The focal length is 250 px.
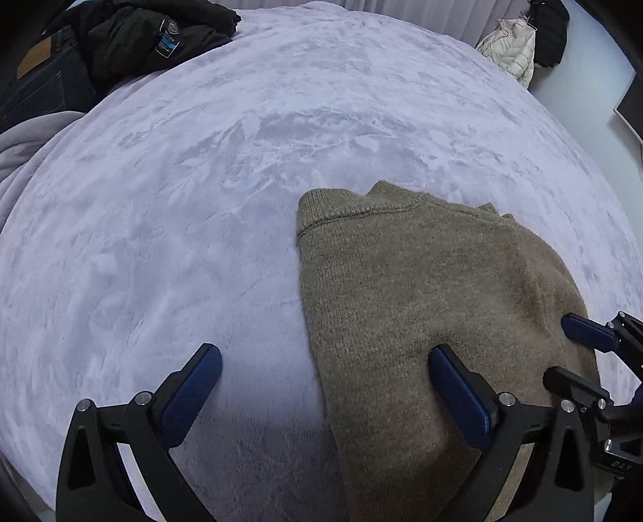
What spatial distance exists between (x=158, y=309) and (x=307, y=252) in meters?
0.09

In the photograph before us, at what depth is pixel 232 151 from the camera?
172mm

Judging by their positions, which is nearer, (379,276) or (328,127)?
(379,276)

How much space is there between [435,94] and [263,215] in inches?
12.46

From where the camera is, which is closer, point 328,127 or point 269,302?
point 269,302

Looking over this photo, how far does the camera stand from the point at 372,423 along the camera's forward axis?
8.7 centimetres

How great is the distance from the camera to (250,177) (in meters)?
0.16

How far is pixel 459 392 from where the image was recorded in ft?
0.24

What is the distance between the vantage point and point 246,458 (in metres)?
0.09

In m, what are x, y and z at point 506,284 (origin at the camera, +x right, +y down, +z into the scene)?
(0.114, 0.006, 0.123)

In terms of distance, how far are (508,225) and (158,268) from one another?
23.4 centimetres

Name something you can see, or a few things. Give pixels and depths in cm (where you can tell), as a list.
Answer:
- lilac blanket [201, 201]: 14.9 cm
- tan knit sweater [422, 300]: 11.5 cm
- white puffy coat [510, 47]
- black jacket [121, 47]

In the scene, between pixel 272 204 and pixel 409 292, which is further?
pixel 272 204

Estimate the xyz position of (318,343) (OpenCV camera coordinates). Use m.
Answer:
(-0.002, 0.032, 0.111)

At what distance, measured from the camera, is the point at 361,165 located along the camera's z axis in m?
0.18

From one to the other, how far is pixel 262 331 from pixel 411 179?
0.511 ft

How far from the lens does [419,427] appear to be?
8.6 centimetres

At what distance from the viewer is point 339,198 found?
14.4cm
